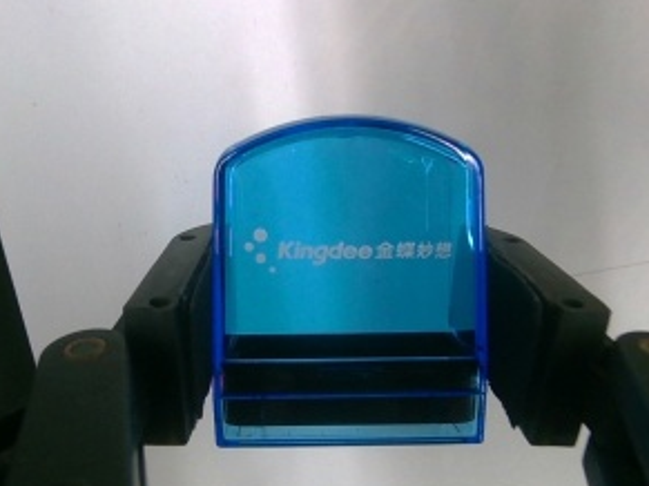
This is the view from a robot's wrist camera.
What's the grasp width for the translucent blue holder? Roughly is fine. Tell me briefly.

To fit around the translucent blue holder, the fingers should spread 2 inches.

